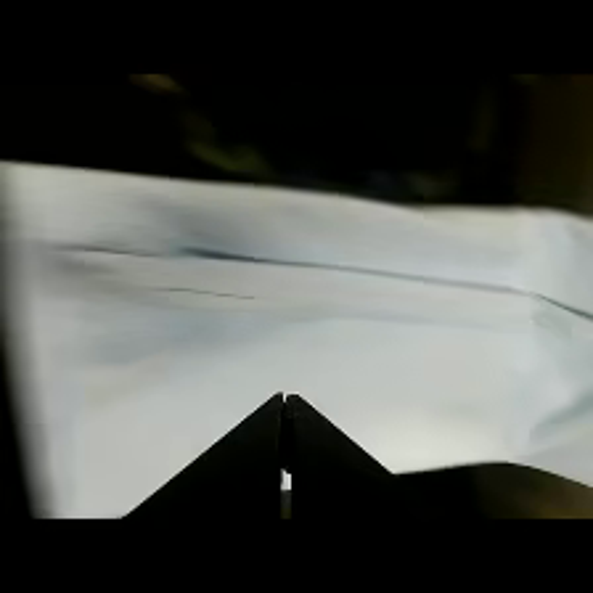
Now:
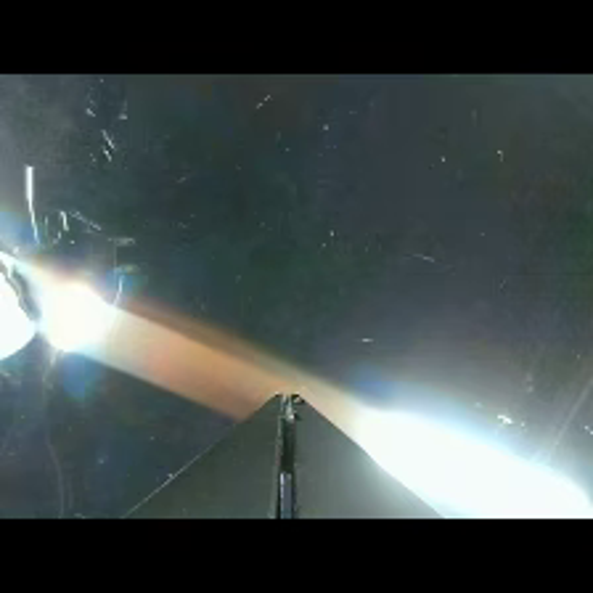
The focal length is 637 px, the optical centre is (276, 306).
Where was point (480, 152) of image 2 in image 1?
out of view
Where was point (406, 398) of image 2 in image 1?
out of view
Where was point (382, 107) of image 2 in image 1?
out of view
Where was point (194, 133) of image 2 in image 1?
out of view
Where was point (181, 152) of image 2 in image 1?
out of view
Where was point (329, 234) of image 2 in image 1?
out of view
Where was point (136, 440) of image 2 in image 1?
out of view
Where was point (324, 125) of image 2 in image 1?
out of view
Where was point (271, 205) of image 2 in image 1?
out of view
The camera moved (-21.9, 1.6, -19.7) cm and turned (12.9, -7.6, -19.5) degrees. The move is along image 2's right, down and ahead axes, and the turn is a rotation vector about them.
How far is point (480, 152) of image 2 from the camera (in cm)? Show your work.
Match in image 1: out of view, so can't triangulate
Estimated depth ≈ 45.9 cm
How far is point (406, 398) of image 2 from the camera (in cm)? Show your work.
Match in image 1: out of view, so can't triangulate
Estimated depth ≈ 48.0 cm
